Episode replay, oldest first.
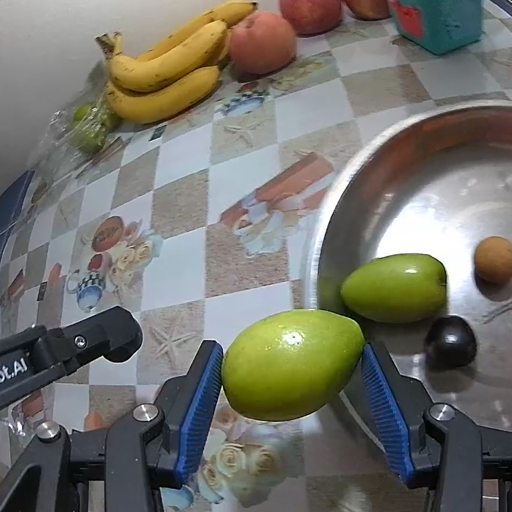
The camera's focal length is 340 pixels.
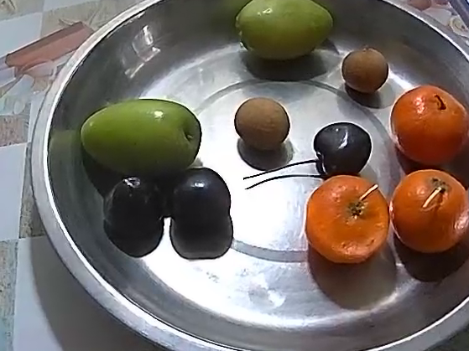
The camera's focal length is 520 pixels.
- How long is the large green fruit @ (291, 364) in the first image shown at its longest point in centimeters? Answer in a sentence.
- The actual length of the large green fruit @ (291, 364) in the first image shown is close to 5.4 cm.
